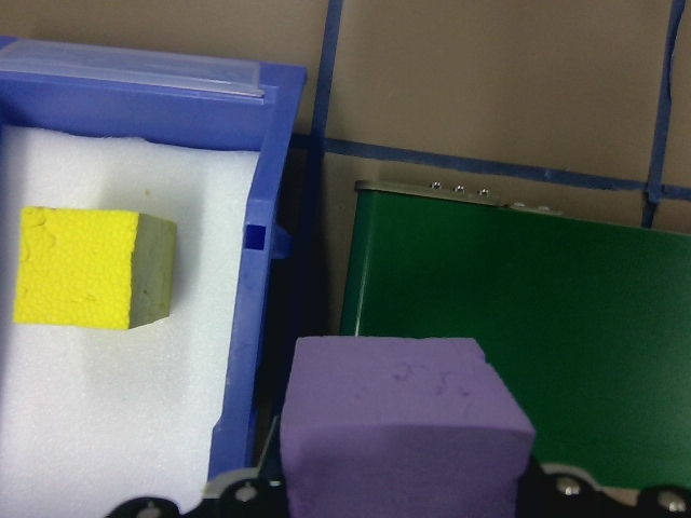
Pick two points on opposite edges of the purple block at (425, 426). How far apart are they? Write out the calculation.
Real span ≈ 6.2 cm
Edge pixels: (280, 426), (532, 426)
Apparent span = 532 - 280 = 252 px
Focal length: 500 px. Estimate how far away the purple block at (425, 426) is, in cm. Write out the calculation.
Depth = focal length · real span / apparent span = 500 · 6.2 / 252 = 12.3 cm
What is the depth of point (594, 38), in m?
0.35
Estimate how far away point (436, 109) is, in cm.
34.9
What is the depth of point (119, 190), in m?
0.31
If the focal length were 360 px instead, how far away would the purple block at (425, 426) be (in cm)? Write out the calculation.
Depth = focal length · real span / apparent span = 360 · 6.2 / 252 = 8.9 cm
